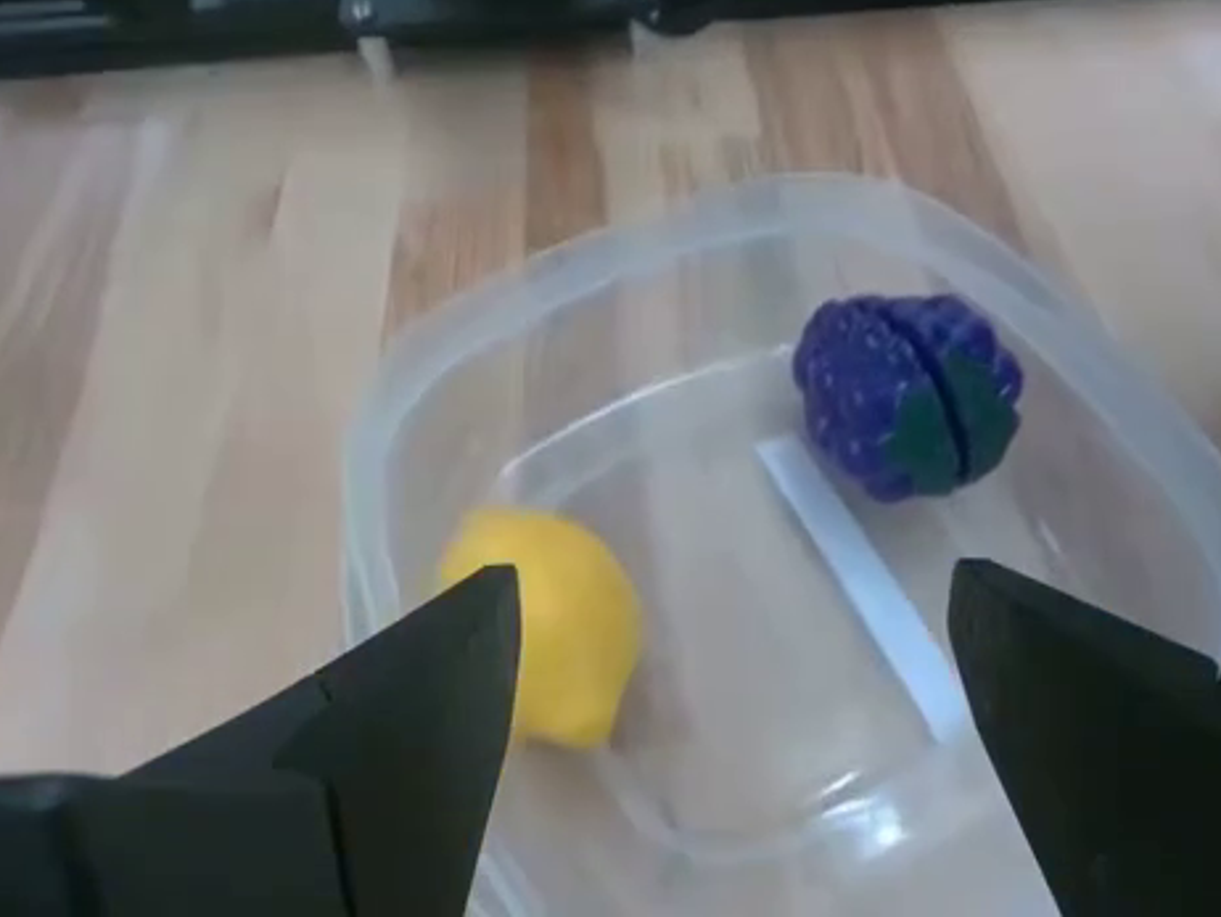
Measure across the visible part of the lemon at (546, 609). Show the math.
Actual span ≈ 5.1 cm
Endpoints: (496, 508), (610, 735)
Span in pixels = √((610 - 496)² + (735 - 508)²) = 254 px
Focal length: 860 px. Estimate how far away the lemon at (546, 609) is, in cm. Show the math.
Depth = focal length × actual span / span in pixels = 860 × 5.1 / 254 = 17.3 cm
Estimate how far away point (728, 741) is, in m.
0.191
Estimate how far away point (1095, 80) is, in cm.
32.4
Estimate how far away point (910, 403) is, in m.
0.186
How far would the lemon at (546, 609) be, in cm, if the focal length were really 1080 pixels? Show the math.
Depth = focal length × actual span / span in pixels = 1080 × 5.1 / 254 = 21.7 cm
